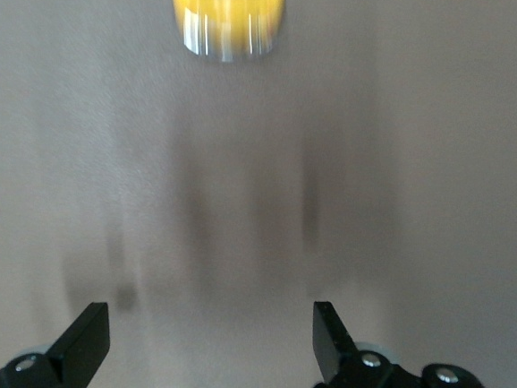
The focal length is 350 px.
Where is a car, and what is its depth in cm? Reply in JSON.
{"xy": [225, 7], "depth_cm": 14.5}
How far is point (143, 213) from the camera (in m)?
0.156
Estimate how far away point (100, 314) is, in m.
0.142
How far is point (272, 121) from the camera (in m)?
0.156
